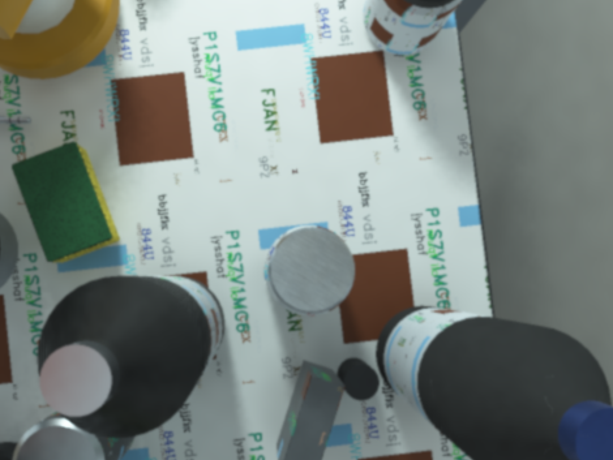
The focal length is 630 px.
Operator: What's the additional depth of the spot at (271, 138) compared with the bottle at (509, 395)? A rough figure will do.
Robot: 269 mm
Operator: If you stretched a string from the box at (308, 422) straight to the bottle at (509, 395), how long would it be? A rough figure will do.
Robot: 201 mm
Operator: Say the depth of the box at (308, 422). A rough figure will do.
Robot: 479 mm
